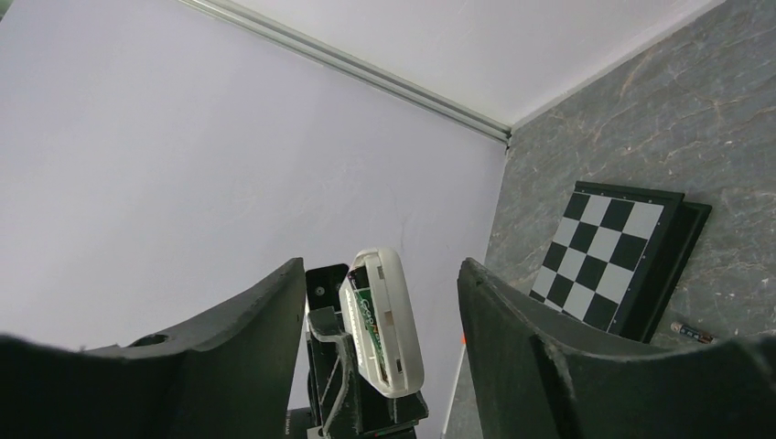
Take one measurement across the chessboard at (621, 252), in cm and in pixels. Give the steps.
Real size ~ 15.1 cm
Edge pixels: (559, 225), (678, 278)
Size in the image = sqrt((678 - 559)**2 + (278 - 225)**2) = 130 px
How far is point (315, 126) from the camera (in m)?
0.782
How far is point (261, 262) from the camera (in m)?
0.716
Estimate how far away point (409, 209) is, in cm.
81.5
